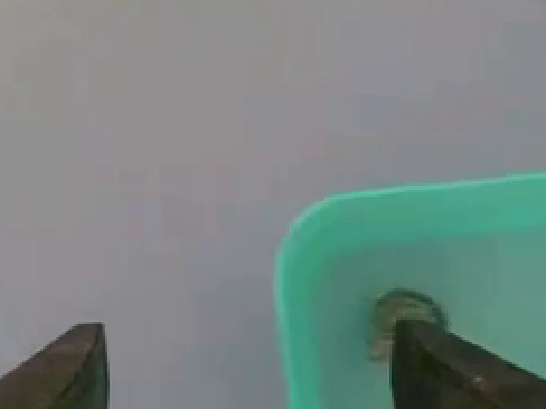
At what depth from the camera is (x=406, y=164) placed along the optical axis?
0.233 metres

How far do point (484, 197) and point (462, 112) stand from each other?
0.062 meters

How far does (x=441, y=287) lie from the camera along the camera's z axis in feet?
0.745

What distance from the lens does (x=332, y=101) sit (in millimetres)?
236

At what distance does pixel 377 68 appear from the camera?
237 millimetres

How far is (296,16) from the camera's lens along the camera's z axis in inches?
9.45

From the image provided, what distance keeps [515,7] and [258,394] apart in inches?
5.64

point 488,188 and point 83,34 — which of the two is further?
point 83,34

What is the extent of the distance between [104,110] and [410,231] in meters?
0.105

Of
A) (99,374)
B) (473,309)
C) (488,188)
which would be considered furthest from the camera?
(473,309)

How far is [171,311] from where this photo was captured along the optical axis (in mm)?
228

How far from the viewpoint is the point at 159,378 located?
22.5 centimetres

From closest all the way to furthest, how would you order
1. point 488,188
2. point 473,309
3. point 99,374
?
point 99,374 → point 488,188 → point 473,309

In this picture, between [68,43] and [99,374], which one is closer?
[99,374]

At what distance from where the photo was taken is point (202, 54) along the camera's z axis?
9.42 inches

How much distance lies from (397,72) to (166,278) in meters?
0.097

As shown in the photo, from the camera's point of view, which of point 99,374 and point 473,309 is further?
point 473,309

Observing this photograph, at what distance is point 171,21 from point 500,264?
0.129m

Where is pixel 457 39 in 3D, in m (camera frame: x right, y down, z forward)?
(0.056, -0.051, 0.238)

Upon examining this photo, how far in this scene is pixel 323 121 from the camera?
23.5cm

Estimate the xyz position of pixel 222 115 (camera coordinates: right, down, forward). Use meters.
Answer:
(-0.017, -0.029, 0.236)

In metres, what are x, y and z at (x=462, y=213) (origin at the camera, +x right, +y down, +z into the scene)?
(0.050, 0.003, 0.205)

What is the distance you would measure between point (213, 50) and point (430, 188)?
0.337 feet
